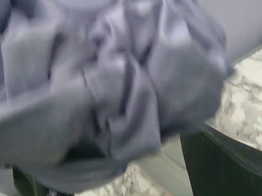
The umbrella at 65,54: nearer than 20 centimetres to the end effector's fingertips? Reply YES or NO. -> YES
